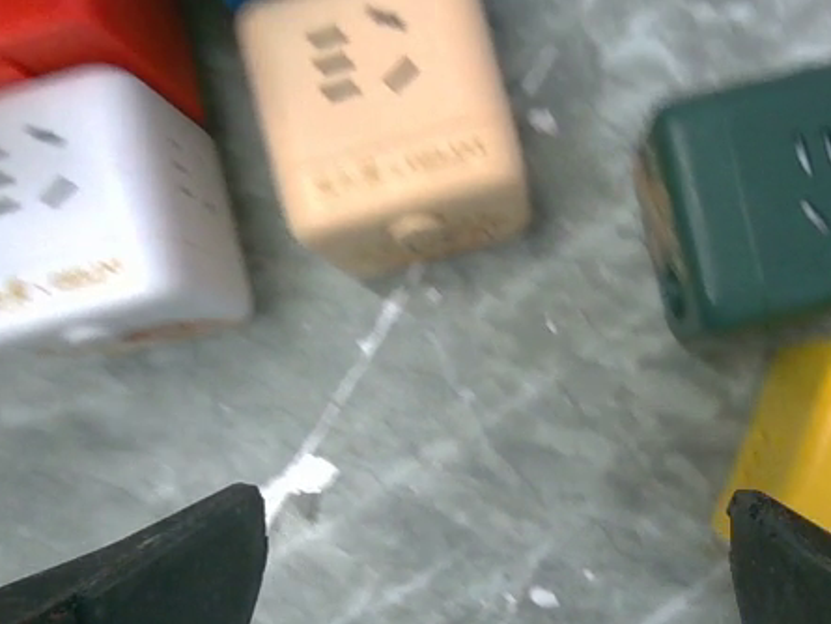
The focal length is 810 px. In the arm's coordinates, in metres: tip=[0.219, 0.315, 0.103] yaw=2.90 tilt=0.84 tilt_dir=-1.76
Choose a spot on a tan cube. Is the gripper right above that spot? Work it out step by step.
Tan cube: at (385, 116)
Where the gripper would land: (524, 455)
Error right in the picture ≈ -0.028 m
Error up in the picture ≈ 0.083 m
Picture right, in the arm's axes = (cos(yaw), sin(yaw)) = (cos(2.90), sin(2.90)) = (-0.971, 0.239)
Picture up, in the arm's axes = (-sin(yaw), cos(yaw)) = (-0.239, -0.971)
Move = error right × picture right + error up × picture up = -0.028 × (-0.971, 0.239) + 0.083 × (-0.239, -0.971) = (0.007, -0.087) m
Target = tip + move = (0.219, 0.315) + (0.007, -0.087) = (0.226, 0.228) m
Distance to move = √(0.007² + (-0.087)²) = 0.087 m
Lined up (within 0.02 m)? 0.087 ≥ 0.02, so no
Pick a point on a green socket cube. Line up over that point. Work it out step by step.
Green socket cube: at (781, 182)
Where the gripper would land: (524, 455)
Error right in the picture ≈ 0.062 m
Error up in the picture ≈ 0.068 m
Picture right, in the arm's axes = (cos(yaw), sin(yaw)) = (cos(2.90), sin(2.90)) = (-0.971, 0.239)
Picture up, in the arm's axes = (-sin(yaw), cos(yaw)) = (-0.239, -0.971)
Move = error right × picture right + error up × picture up = 0.062 × (-0.971, 0.239) + 0.068 × (-0.239, -0.971) = (-0.076, -0.051) m
Target = tip + move = (0.219, 0.315) + (-0.076, -0.051) = (0.143, 0.264) m
Distance to move = √((-0.076)² + (-0.051)²) = 0.092 m
Lined up before the move (within 0.02 m)? 0.092 ≥ 0.02, so no
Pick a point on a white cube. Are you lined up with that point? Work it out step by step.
White cube: at (66, 165)
Where the gripper would land: (524, 455)
Error right in the picture ≈ -0.102 m
Error up in the picture ≈ 0.073 m
Picture right, in the arm's axes = (cos(yaw), sin(yaw)) = (cos(2.90), sin(2.90)) = (-0.971, 0.239)
Picture up, in the arm's axes = (-sin(yaw), cos(yaw)) = (-0.239, -0.971)
Move = error right × picture right + error up × picture up = -0.102 × (-0.971, 0.239) + 0.073 × (-0.239, -0.971) = (0.082, -0.095) m
Target = tip + move = (0.219, 0.315) + (0.082, -0.095) = (0.301, 0.220) m
Distance to move = √(0.082² + (-0.095)²) = 0.125 m
Lined up (within 0.02 m)? 0.125 ≥ 0.02, so no
